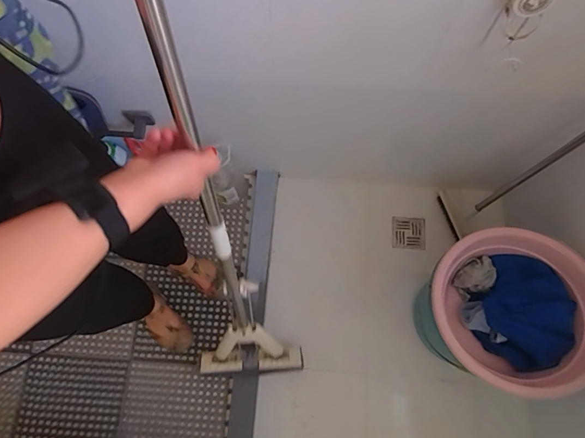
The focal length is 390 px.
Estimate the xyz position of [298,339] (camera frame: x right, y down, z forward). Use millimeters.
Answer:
(16, 353, 1137)

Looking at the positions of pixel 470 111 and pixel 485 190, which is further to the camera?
pixel 485 190

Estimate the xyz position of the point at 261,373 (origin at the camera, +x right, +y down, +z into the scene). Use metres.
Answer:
(-0.085, 0.420, 1.055)

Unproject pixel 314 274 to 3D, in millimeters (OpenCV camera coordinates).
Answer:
(67, 173, 1221)

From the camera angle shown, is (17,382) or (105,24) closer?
(105,24)

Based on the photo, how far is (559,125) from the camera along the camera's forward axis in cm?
90.6

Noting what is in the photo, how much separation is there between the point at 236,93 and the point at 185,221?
0.980 ft

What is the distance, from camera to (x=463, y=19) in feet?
2.135

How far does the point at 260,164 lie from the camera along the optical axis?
4.246 ft

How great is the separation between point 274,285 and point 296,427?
39.6 cm

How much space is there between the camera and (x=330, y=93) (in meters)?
0.801

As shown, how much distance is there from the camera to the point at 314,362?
1117mm

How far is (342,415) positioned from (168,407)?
19.14 inches

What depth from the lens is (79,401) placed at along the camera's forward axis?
1.079m

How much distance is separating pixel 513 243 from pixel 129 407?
1093mm

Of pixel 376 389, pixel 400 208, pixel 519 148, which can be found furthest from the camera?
pixel 400 208

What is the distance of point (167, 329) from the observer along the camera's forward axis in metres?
1.080

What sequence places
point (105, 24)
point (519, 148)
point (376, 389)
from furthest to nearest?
point (376, 389), point (519, 148), point (105, 24)

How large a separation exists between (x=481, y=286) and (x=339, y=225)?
47.4 centimetres

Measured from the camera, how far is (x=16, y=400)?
42.69 inches

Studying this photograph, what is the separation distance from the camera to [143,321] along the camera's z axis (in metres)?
1.137

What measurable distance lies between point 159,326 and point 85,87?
0.643 meters
